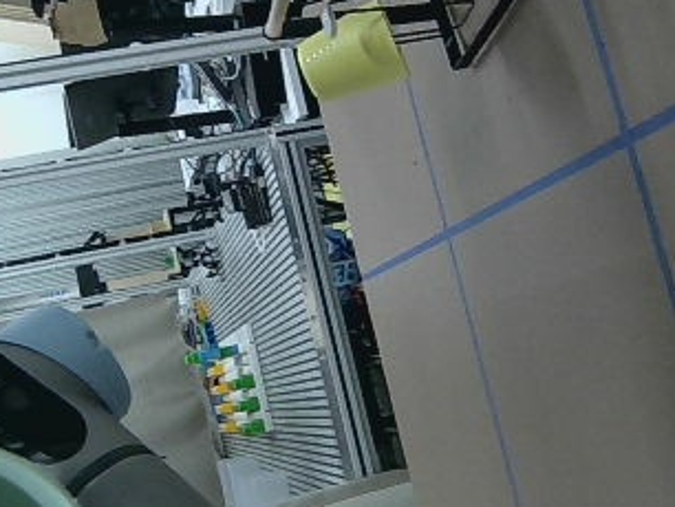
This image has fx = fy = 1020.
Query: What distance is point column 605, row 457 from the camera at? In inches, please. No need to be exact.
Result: The camera is 34 in from point column 605, row 457.
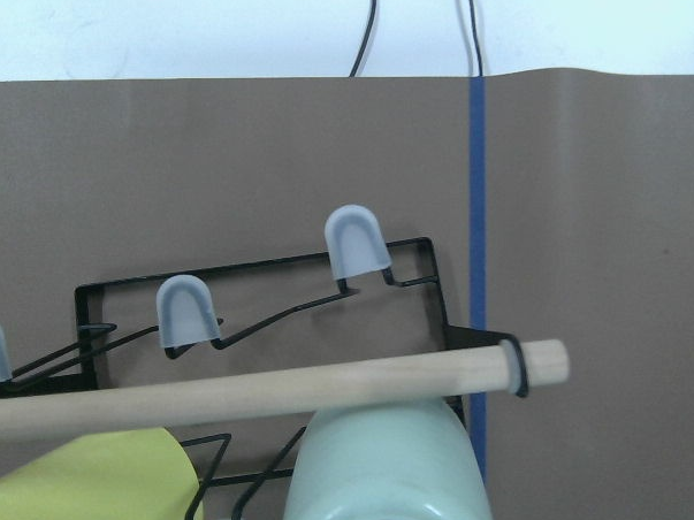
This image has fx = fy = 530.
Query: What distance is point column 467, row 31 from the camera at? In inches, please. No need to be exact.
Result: The camera is 15 in from point column 467, row 31.
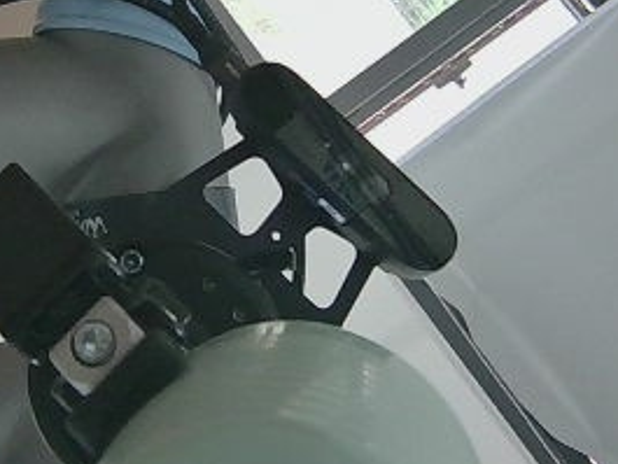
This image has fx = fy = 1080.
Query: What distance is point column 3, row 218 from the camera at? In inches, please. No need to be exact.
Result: The camera is 10 in from point column 3, row 218.
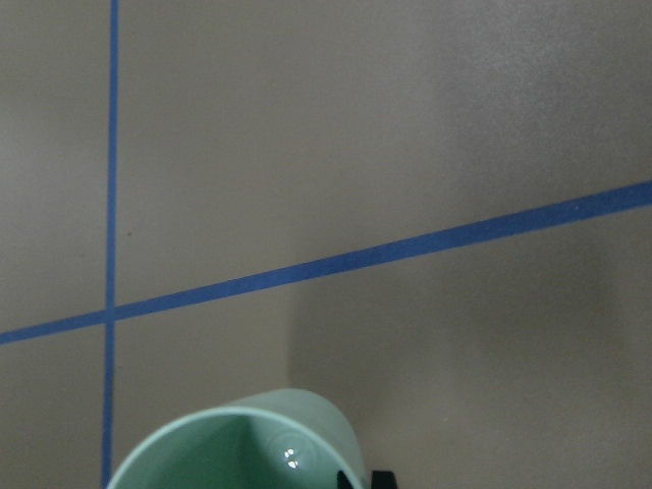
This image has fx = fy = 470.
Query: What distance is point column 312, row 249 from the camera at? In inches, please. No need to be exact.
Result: The camera is 11 in from point column 312, row 249.
